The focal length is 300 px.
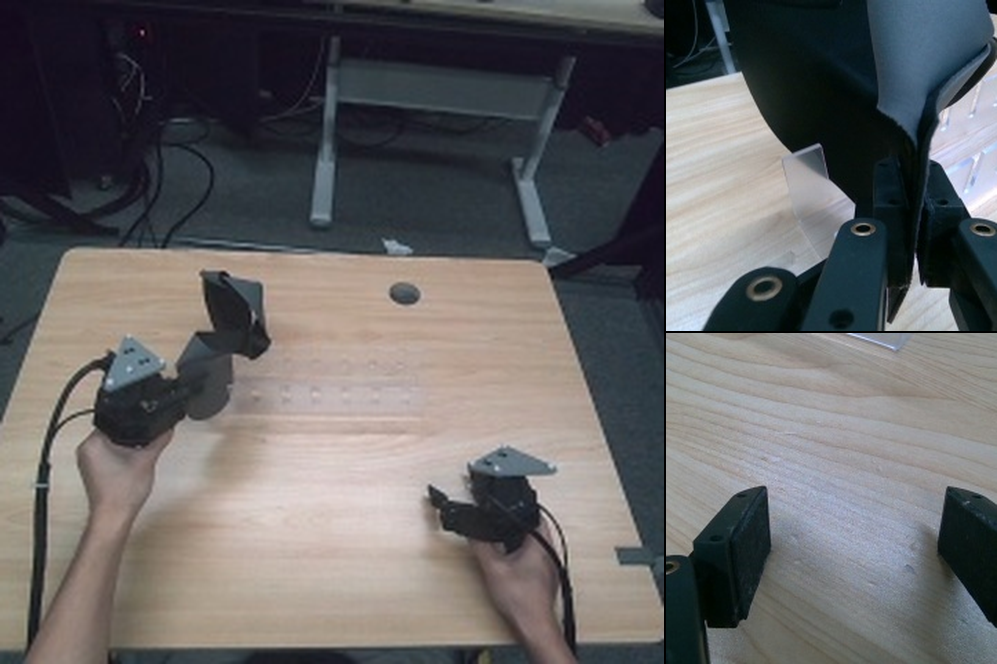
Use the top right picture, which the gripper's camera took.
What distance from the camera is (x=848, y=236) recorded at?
0.069 m

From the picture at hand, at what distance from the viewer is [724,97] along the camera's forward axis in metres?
0.362

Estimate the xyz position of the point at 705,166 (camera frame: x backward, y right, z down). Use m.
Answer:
(-0.284, -0.111, 0.001)

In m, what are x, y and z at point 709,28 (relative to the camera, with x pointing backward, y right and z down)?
(-1.672, -0.632, -0.722)

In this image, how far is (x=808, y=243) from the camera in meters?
0.223

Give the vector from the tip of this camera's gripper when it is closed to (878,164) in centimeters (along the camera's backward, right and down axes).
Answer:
(-0.4, -0.8, -0.6)

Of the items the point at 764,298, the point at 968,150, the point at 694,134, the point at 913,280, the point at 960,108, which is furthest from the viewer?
the point at 694,134

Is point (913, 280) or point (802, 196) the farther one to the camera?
point (802, 196)

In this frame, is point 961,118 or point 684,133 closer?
point 961,118

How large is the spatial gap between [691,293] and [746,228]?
5.3 cm

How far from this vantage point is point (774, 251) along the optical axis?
0.221m

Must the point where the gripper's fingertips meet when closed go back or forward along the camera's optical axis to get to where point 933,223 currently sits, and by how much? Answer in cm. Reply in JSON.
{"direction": "back", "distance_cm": 3.5}

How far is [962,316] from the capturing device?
0.065 m

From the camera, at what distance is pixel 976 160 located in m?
0.188

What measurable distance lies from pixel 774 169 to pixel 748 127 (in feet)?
0.225

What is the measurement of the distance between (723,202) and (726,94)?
162 mm

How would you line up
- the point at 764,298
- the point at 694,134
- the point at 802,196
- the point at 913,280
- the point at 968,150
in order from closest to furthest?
1. the point at 764,298
2. the point at 913,280
3. the point at 802,196
4. the point at 968,150
5. the point at 694,134

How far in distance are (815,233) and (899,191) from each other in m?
0.152

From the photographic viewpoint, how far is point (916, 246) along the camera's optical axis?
0.265 feet

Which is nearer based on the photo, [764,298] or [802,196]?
[764,298]

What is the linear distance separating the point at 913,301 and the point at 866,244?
0.487ft

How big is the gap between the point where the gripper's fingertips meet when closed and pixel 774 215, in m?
0.154

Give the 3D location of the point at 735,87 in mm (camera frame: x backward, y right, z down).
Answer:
(-378, -113, -94)

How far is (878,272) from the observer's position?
5.7 cm

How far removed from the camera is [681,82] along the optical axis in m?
1.602

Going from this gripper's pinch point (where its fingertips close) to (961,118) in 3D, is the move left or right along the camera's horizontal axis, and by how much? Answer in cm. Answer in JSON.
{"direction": "right", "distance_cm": 10.0}
